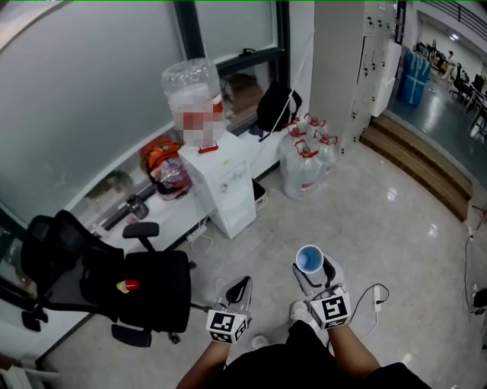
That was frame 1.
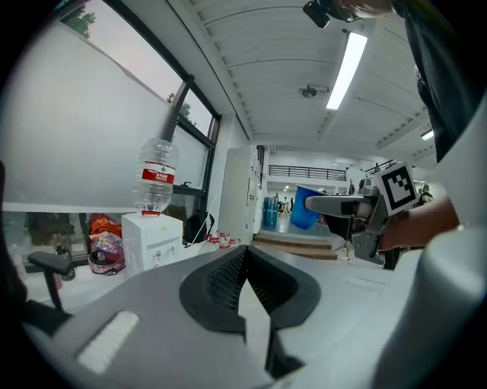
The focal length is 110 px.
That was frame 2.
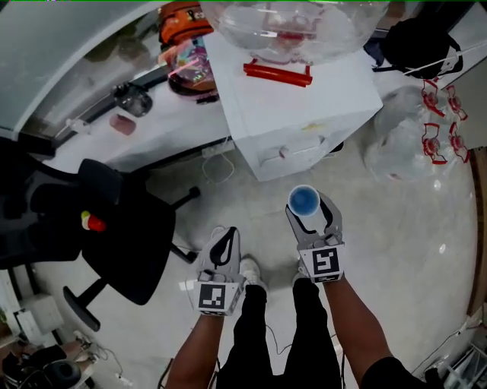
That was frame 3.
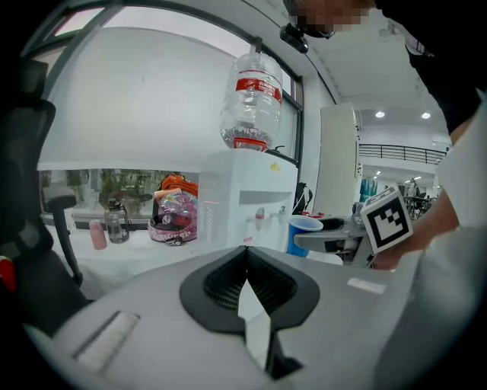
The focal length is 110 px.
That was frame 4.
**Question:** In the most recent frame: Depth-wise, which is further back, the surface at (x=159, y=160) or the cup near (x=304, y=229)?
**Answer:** The surface at (x=159, y=160).

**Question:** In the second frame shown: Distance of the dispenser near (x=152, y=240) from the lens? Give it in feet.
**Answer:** 1.5 feet.

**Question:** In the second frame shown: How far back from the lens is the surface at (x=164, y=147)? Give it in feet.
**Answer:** 1.8 feet.

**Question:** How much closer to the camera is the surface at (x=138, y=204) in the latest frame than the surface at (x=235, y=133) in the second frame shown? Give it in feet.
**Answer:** 4.5 feet.

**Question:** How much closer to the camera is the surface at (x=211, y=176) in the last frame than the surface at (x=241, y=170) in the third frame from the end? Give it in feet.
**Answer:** 4.3 feet.

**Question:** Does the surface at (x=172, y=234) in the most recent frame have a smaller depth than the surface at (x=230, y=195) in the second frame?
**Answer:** Yep.

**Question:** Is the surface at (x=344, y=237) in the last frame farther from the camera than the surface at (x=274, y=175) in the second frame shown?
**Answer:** Nope.

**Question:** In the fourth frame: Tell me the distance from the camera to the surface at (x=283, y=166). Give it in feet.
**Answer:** 1.1 feet.

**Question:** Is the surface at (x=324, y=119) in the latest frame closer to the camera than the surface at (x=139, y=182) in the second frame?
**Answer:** Nope.

